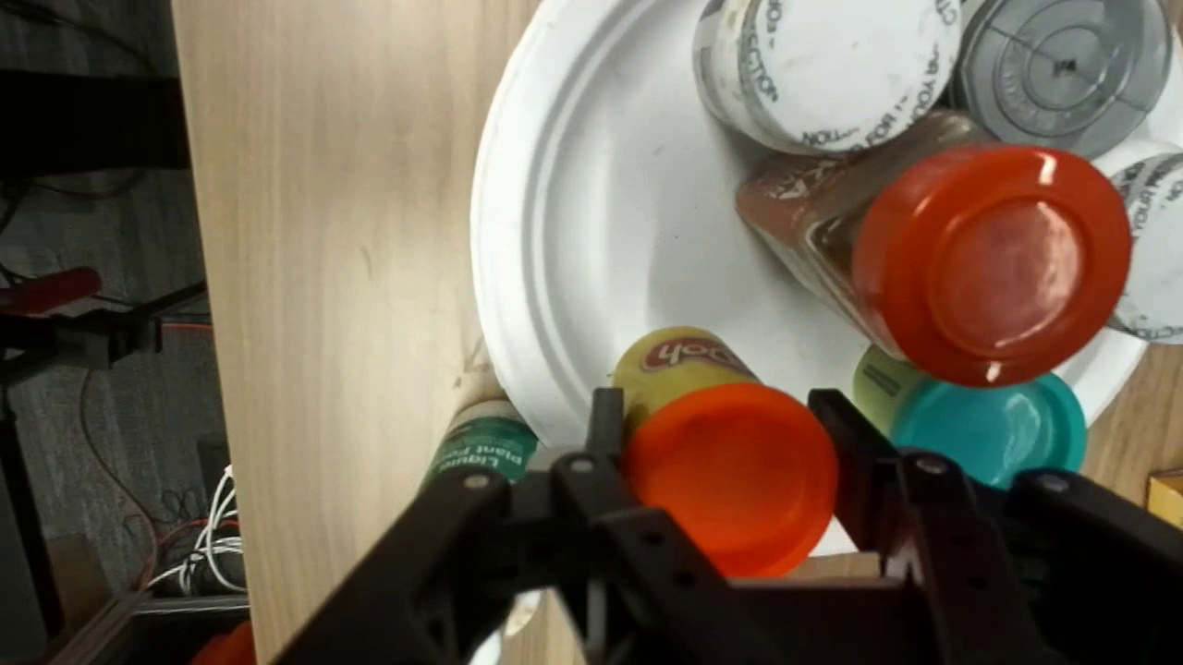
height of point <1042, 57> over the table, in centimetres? About 6.6 centimetres
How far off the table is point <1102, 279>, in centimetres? About 10.9 centimetres
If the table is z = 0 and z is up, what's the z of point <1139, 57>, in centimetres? About 6.6 centimetres
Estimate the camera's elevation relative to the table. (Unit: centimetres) About 22.4 centimetres
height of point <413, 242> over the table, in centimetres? About 0.0 centimetres
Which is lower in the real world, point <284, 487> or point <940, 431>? Point <284, 487>
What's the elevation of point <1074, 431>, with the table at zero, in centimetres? About 6.0 centimetres
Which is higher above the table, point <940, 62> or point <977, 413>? Point <940, 62>
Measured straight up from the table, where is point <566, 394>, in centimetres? About 1.9 centimetres
